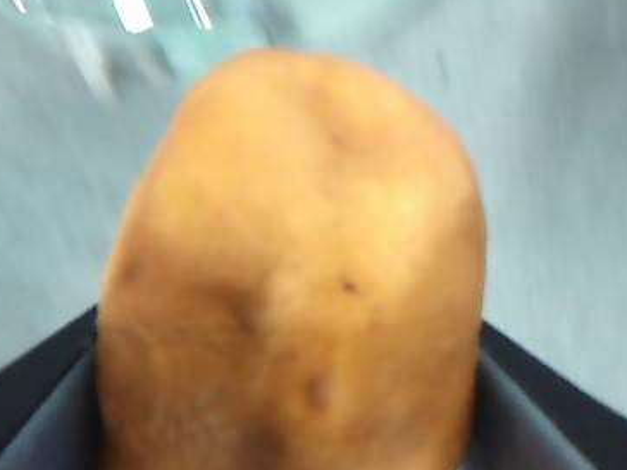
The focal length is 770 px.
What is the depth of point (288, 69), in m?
0.105
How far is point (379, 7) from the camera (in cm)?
33.6
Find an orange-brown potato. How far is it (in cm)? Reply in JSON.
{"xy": [295, 295], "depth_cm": 8.6}
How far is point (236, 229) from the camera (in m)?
0.089
